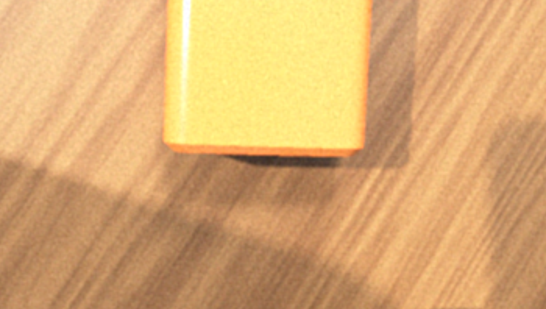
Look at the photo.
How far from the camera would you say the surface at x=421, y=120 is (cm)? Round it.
12 cm

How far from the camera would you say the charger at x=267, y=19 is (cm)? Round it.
9 cm

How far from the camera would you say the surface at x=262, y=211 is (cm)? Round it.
11 cm

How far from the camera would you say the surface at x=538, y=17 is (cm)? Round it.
12 cm

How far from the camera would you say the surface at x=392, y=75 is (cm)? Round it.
11 cm

